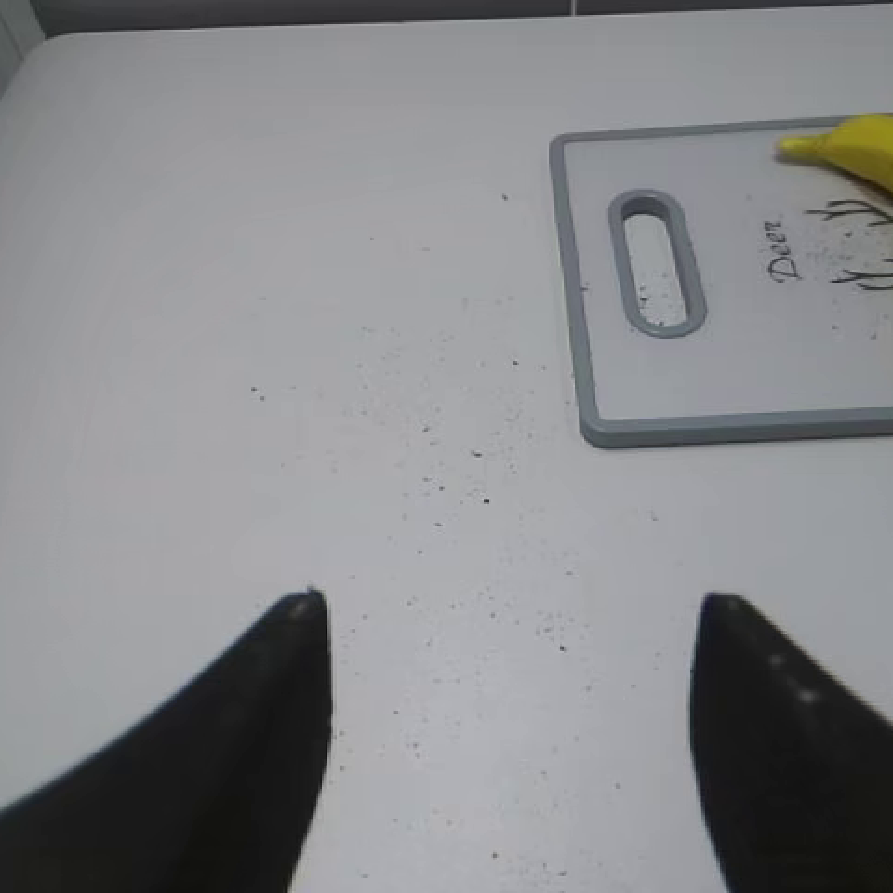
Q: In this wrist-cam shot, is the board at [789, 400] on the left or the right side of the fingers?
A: right
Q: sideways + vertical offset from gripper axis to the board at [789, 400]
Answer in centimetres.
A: right 12.8 centimetres, then down 6.3 centimetres
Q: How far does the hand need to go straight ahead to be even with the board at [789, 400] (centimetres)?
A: 28.6 centimetres
